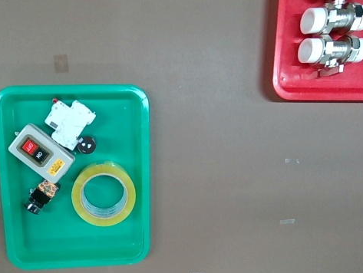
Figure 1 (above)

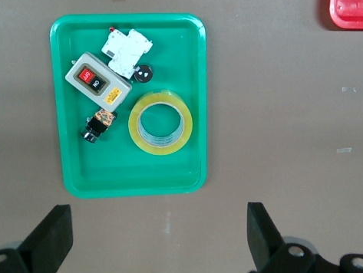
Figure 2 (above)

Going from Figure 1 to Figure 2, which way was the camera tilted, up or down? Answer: Down
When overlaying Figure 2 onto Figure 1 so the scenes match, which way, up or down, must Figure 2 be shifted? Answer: Down
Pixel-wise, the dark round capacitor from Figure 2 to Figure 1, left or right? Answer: Left
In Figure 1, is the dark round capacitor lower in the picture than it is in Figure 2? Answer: Yes
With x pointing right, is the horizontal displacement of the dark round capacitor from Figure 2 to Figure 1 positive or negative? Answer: Negative
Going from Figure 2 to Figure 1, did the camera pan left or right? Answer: Right
